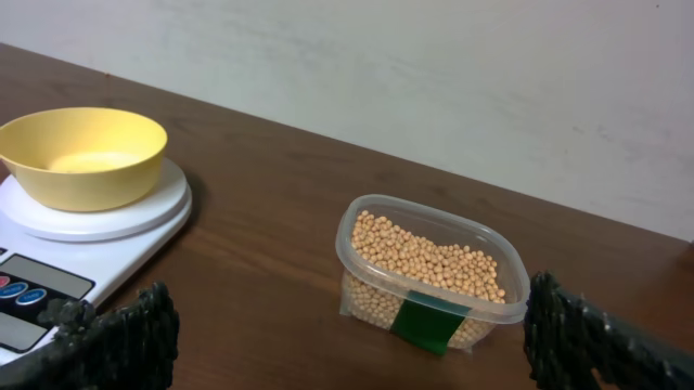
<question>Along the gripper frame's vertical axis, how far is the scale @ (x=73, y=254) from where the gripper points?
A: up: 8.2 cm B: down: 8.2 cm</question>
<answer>B</answer>
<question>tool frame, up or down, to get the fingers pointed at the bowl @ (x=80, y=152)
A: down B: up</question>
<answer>A</answer>
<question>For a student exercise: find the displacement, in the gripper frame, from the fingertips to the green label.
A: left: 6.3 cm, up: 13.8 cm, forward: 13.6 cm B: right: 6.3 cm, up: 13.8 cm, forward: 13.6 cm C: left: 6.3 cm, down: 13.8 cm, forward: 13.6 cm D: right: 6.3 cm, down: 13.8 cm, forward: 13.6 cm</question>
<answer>D</answer>
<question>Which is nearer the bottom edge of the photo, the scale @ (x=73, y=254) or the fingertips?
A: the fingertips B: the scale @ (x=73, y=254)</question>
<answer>A</answer>
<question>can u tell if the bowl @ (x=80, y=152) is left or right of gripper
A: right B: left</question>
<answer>B</answer>
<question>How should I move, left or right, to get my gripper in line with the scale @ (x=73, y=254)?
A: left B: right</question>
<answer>A</answer>
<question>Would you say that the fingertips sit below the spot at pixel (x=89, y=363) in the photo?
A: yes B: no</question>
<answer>B</answer>
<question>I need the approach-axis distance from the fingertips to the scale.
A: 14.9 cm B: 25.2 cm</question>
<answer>A</answer>
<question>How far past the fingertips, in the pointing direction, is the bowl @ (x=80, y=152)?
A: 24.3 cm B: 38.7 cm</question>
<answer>A</answer>
